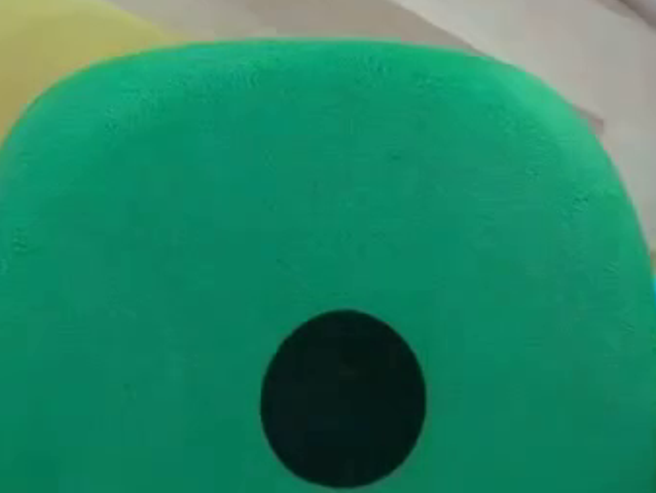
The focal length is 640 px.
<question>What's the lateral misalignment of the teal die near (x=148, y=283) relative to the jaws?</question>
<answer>Left 2.0 cm.</answer>
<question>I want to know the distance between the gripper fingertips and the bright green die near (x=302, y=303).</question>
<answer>Around 4.7 cm.</answer>
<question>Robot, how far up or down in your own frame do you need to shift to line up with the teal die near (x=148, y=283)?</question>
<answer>Up 2.6 cm.</answer>
